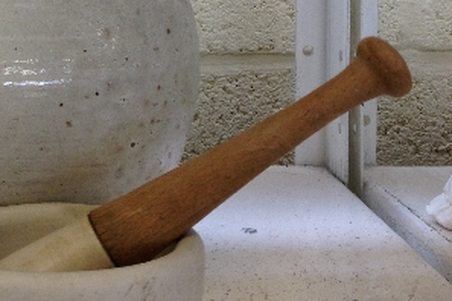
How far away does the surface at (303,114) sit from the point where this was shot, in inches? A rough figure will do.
34

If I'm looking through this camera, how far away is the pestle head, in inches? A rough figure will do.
33

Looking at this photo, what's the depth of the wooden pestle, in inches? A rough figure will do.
33

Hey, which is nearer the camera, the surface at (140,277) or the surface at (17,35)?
surface at (140,277)

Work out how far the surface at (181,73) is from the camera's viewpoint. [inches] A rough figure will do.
38

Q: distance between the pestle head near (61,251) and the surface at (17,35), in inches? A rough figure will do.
5

